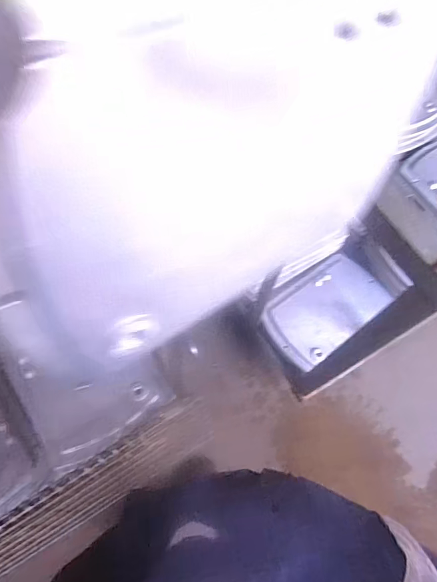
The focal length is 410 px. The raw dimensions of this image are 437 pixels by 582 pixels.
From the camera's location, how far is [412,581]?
0.196 metres

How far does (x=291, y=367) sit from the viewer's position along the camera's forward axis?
3.901ft

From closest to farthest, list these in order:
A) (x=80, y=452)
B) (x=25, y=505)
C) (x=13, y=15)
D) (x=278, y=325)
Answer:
(x=13, y=15) < (x=25, y=505) < (x=80, y=452) < (x=278, y=325)

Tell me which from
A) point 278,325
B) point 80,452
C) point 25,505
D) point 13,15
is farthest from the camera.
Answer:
point 278,325

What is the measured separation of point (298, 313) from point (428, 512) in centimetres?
73.2

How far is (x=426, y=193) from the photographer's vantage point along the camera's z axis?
4.152ft

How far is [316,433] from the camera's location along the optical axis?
4.258ft

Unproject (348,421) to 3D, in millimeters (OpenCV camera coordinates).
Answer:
(408, 408, 1293)

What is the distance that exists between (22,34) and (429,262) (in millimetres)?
480

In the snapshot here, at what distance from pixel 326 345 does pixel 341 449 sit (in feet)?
1.167

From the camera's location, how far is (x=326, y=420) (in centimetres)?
130.3

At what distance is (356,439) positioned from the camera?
128.4cm

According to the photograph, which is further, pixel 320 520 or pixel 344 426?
pixel 344 426

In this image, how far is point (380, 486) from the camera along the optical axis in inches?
49.14

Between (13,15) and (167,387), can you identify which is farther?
(167,387)

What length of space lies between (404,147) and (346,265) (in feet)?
1.546

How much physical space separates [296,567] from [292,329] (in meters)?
1.033

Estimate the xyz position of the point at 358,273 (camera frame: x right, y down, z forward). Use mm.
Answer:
(429, -54, 1268)

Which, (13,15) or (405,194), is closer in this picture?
(13,15)

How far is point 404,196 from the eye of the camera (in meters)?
1.292

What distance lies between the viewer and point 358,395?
1294 millimetres

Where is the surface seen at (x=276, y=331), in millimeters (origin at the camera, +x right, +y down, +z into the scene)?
(168, 118, 1204)

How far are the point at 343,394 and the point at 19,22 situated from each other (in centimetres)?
132.1
